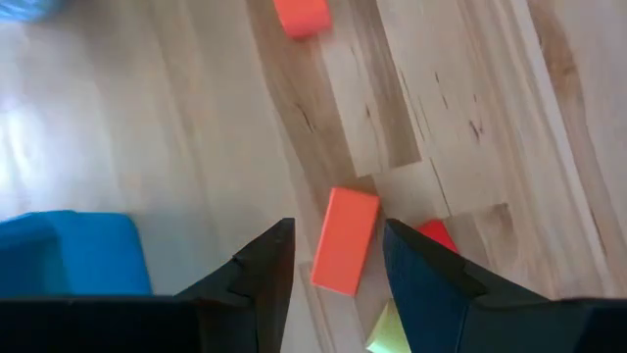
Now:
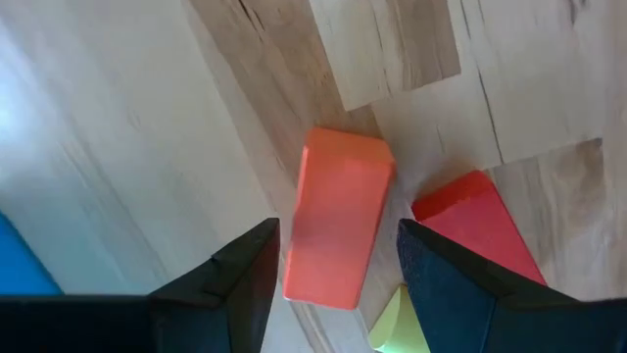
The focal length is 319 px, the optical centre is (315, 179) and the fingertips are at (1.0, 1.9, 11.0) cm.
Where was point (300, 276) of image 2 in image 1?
[321, 270]
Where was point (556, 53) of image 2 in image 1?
[472, 154]
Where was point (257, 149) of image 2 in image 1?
[303, 197]
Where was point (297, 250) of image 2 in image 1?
[321, 252]
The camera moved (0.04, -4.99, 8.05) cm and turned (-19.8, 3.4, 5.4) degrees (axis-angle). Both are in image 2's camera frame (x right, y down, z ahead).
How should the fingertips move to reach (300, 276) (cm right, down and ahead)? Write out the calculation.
Match in image 1: (321, 270)
Lens distortion: small
Without the rotation = (321, 270) rotated by (19.8, -3.4, -5.4) degrees = (305, 157)
Shift in y = 157 - 276 = -119 px
Pixels from centre = 157 - 179 = -22 px
Depth = (focal length * move down - pixels from centre * move ahead) / shift = (319 * (-4.99) - (-22) * 8.05) / (-119) = (-1591.81 - (-177.1)) / (-119) = -1414.71 / (-119) = 11.9 cm
Right of the camera = (x - centre x) * depth / focal length = (300 - 315) * 11.9 / 319 = -0.6 cm
Down from the camera = (y - centre y) * depth / focal length = (276 - 179) * 11.9 / 319 = 3.6 cm
Offset = (right, down, depth) - fingertips = (-0.6, 3.6, 11.9) - (1.0, 1.9, 11.0) = (-1.6, 1.7, 0.9) cm
Is that point where the fingertips would close? no
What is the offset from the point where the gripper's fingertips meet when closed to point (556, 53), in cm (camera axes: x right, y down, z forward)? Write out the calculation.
Match in image 1: (472, 154)
Lens distortion: small
Without the rotation = (472, 154) rotated by (19.8, -3.4, -5.4) degrees = (455, 22)
Shift in x = 455 - 556 = -101 px
Pixels from centre = 455 - 315 = 140 px
Depth = (focal length * move right - pixels from centre * move ahead) / shift = (319 * 0.04 - 140 * 8.05) / (-101) = (12.76 - 1127) / (-101) = -1114.24 / (-101) = 11.0 cm
Right of the camera: about 8.4 cm
Down from the camera: about -4.5 cm
Offset = (right, down, depth) - fingertips = (8.4, -4.5, 11.0) - (1.0, 1.9, 11.0) = (7.4, -6.4, 0.0) cm
Is that point where the fingertips would close? no
